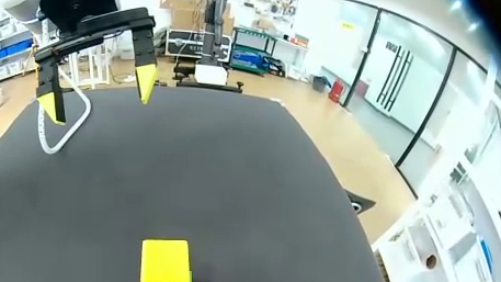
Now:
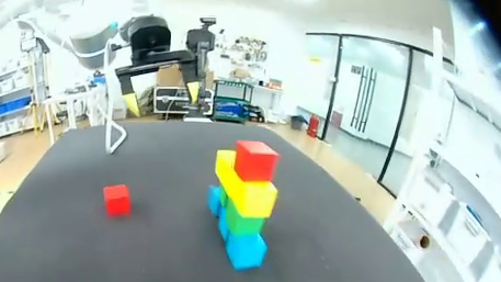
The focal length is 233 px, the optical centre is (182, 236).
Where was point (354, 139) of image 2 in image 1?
[378, 114]
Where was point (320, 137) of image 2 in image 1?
[342, 104]
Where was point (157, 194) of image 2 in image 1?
[86, 243]
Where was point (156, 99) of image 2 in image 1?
[168, 41]
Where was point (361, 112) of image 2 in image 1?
[390, 90]
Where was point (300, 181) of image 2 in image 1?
[302, 215]
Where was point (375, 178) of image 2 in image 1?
[393, 161]
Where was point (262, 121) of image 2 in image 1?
[282, 76]
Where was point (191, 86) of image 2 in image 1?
[139, 71]
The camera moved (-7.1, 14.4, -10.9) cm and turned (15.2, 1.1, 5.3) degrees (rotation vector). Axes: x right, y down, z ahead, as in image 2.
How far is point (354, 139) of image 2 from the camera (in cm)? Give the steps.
Match in image 1: (378, 114)
Lens distortion: too large to triangulate
Depth ~ 299.9 cm
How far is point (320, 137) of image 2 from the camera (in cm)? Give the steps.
Match in image 1: (342, 104)
Lens distortion: too large to triangulate
Depth ~ 364.9 cm
